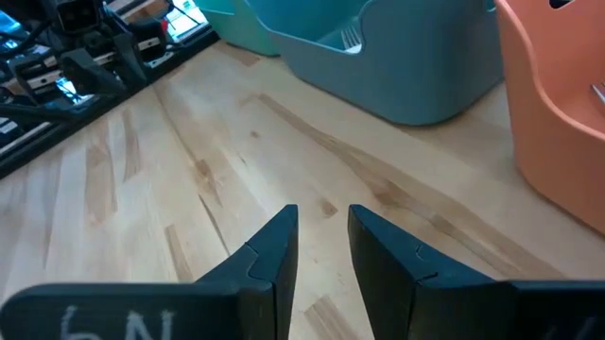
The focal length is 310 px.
Less than 12 cm from the camera: is that where point [492, 38] is? (yes/no)
=> no
Estimate the distance from the camera to point [212, 170].
=> roughly 32.6 cm
Estimate how far from the lens point [125, 112] is.
=> roughly 54.4 cm
